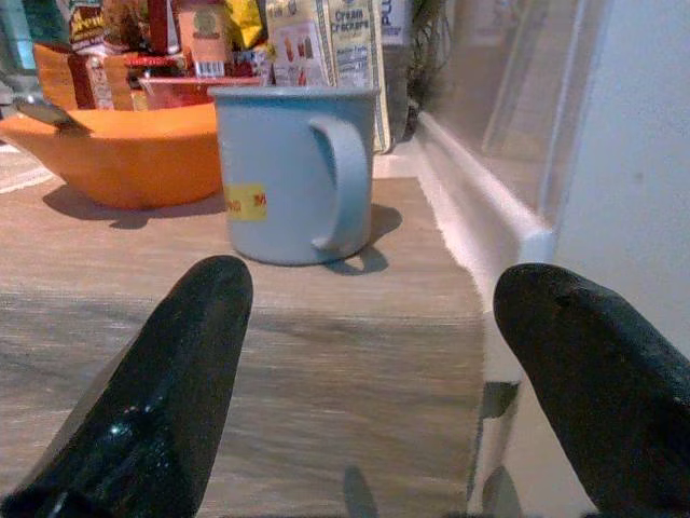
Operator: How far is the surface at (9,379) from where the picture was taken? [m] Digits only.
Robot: 0.200
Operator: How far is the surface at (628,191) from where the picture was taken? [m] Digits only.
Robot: 0.150
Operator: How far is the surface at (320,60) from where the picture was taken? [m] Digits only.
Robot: 0.440
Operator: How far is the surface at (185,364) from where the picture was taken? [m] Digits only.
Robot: 0.063
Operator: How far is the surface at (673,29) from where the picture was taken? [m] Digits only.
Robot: 0.130
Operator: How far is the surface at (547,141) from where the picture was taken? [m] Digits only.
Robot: 0.168
